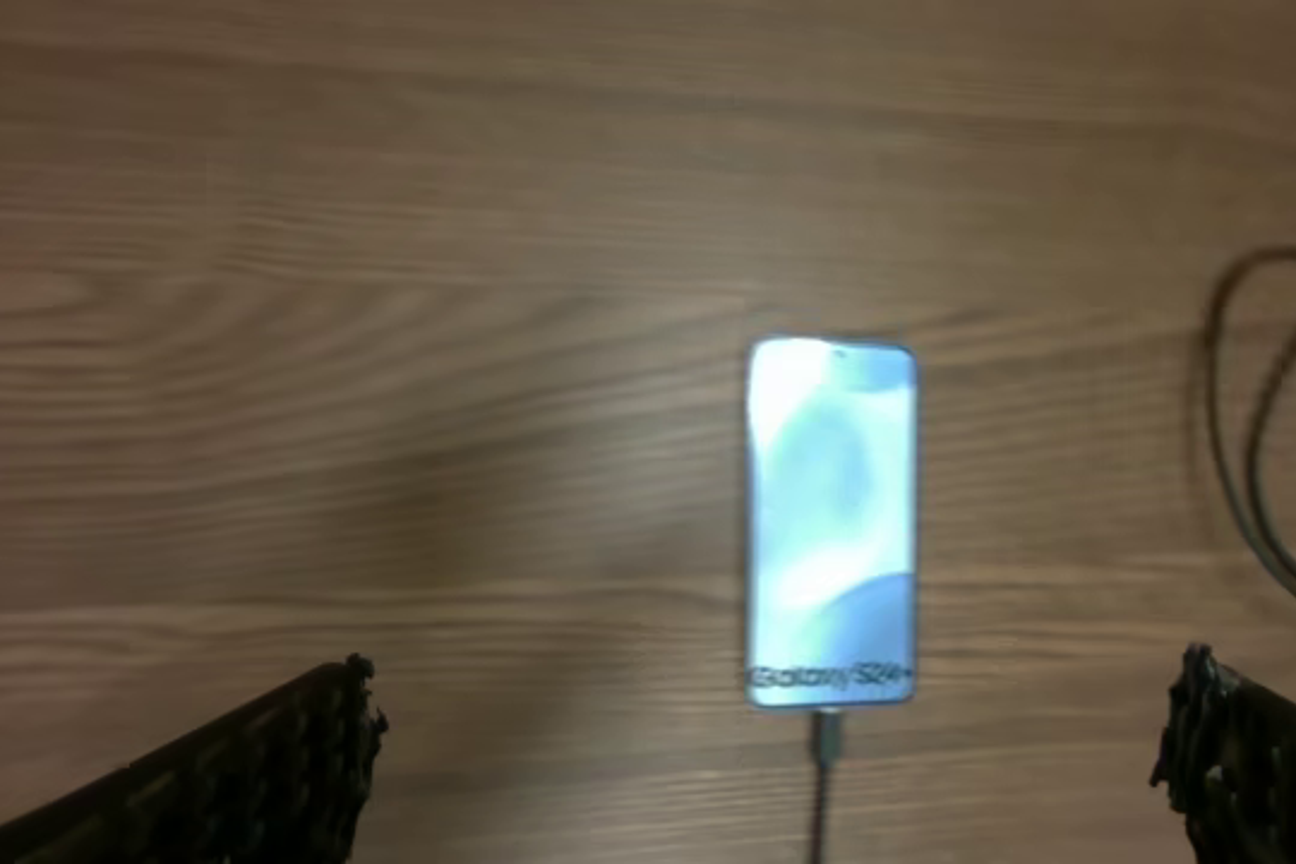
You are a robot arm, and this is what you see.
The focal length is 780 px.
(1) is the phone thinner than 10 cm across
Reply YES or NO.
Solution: YES
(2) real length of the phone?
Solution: About 15.7 cm, I think.
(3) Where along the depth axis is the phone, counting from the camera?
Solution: Its depth is about 34.0 cm.
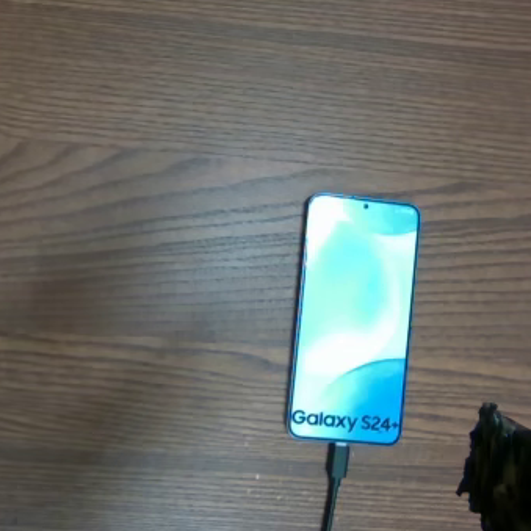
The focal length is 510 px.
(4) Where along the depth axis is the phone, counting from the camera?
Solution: Its depth is about 32.9 cm.
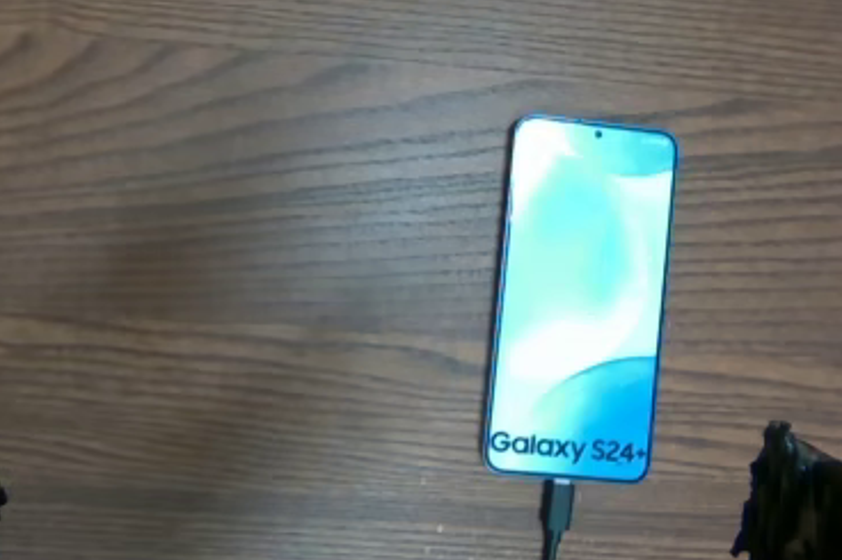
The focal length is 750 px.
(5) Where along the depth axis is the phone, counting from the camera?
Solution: Its depth is about 32.9 cm.
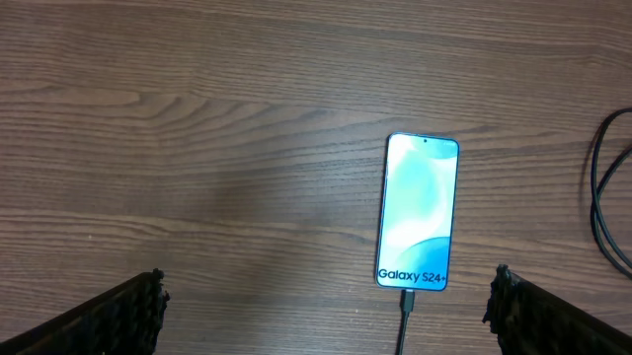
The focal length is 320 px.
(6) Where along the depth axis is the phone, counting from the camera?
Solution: Its depth is about 32.9 cm.
